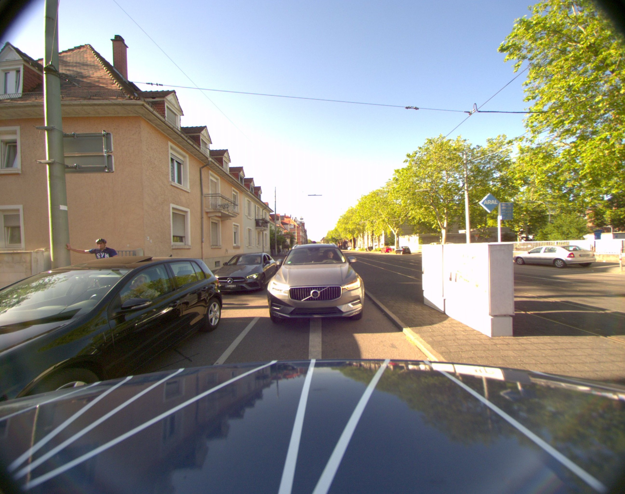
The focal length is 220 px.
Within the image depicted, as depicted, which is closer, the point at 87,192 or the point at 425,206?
the point at 87,192

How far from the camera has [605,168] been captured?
13.1 meters

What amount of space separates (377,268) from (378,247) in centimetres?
5851

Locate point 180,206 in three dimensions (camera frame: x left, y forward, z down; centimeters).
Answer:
(719, 1184, -231)

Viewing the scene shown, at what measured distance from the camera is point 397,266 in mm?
15704

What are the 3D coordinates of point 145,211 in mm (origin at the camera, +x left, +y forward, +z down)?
(7242, 9455, -1615)

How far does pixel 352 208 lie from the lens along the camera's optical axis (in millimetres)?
77150

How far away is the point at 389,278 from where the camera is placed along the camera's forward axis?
10.3 m

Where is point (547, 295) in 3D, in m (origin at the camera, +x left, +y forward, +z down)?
(-6.76, 6.33, 1.31)

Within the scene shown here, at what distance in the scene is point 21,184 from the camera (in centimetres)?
922

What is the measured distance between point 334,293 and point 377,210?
47.3 meters

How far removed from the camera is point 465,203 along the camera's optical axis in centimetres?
2757

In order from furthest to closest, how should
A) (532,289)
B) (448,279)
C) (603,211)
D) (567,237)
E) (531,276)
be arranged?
(603,211) > (567,237) > (531,276) > (532,289) > (448,279)

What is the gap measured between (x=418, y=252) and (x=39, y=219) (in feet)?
147

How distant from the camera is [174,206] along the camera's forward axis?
11342 mm

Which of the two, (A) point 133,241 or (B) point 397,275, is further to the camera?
(B) point 397,275

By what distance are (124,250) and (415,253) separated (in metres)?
40.0

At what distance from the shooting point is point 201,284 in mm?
4079

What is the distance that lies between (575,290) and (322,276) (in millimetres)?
8495

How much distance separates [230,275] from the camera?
25.2 ft

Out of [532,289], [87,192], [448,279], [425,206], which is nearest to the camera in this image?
[448,279]

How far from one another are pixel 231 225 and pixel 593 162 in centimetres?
2329

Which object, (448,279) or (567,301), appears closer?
(448,279)
